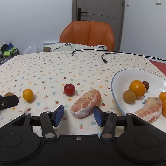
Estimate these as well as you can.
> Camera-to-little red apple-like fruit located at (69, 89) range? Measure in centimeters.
around 19.4 centimetres
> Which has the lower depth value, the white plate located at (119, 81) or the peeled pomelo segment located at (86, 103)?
the peeled pomelo segment
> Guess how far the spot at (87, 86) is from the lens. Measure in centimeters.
around 22.9 centimetres
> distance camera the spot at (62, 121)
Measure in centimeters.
around 15.0 centimetres
